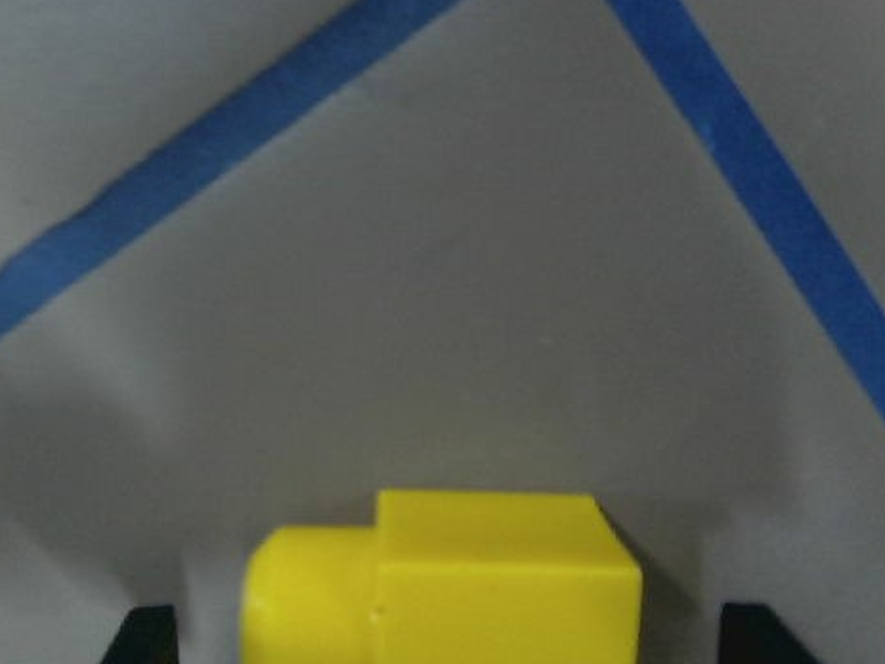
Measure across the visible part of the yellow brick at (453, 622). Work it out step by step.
True span ≈ 6.1 cm
Endpoints: (241, 622), (641, 622)
Span in the image = 641 − 241 = 400 px
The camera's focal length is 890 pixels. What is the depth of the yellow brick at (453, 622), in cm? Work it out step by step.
Depth = focal length × true span ÷ span in the image = 890 × 6.1 ÷ 400 = 13.6 cm
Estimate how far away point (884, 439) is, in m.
0.158
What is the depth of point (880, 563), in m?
0.161
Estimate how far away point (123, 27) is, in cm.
14.8
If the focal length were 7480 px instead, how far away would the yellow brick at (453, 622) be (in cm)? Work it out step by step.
Depth = focal length × true span ÷ span in the image = 7480 × 6.1 ÷ 400 = 114.1 cm
